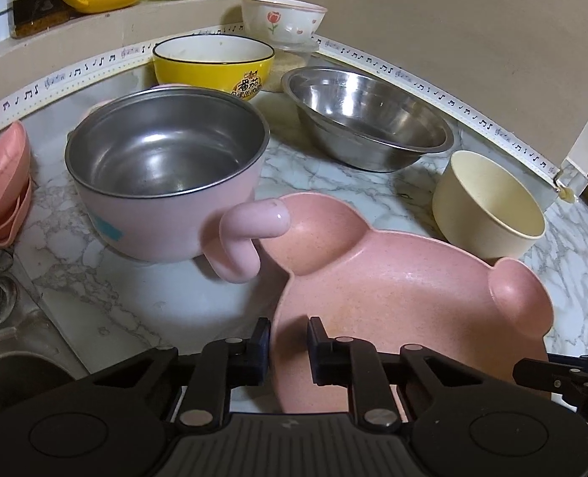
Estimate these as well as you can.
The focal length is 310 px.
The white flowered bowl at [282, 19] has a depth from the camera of 12.0 in.
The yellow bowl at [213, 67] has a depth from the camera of 9.8 in.
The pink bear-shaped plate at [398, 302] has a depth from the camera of 7.7 in.
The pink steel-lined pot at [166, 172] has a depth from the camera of 8.4 in.
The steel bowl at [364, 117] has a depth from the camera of 13.8 in.
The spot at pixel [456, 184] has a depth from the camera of 9.0 in.
